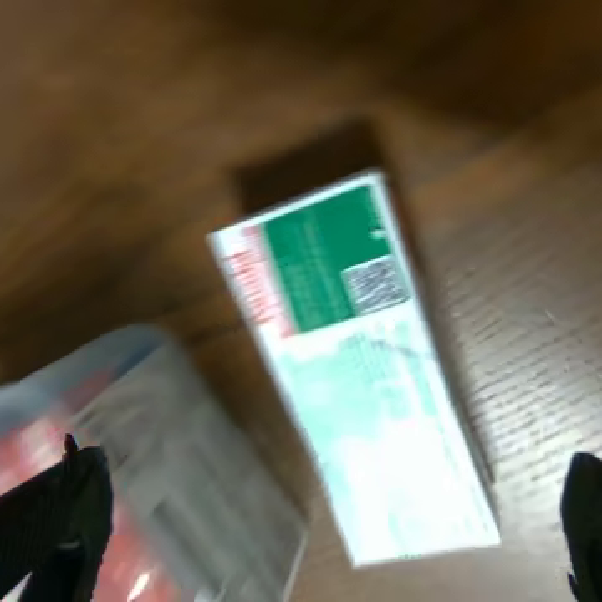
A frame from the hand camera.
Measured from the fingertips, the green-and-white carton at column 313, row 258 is eighty-two millimetres away.
